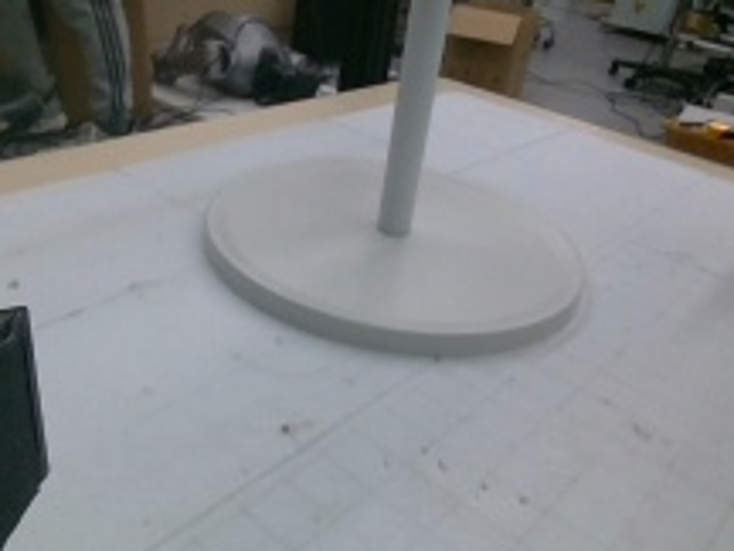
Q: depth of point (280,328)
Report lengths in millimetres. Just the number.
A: 333
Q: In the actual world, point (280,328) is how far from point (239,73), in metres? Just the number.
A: 2.386
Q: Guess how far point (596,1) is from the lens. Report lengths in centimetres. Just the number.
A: 491.2
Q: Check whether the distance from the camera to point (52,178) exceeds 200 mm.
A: Yes
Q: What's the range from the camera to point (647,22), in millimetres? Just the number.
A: 4507
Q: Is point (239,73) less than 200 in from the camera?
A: Yes
